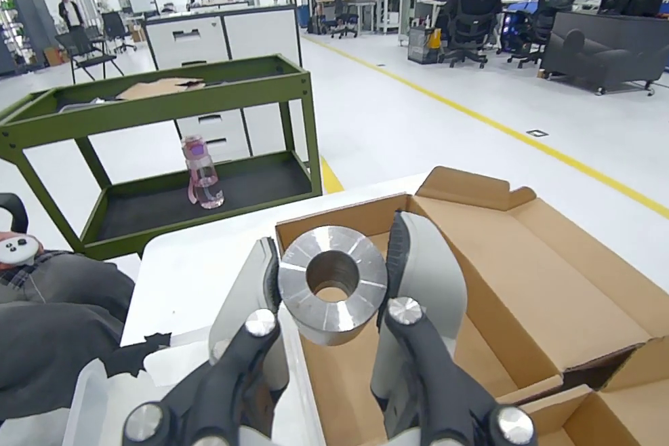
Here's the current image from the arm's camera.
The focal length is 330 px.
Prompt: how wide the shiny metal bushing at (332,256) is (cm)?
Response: Maybe 3.8 centimetres.

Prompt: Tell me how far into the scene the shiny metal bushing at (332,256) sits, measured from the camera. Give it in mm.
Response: 119 millimetres from the camera.

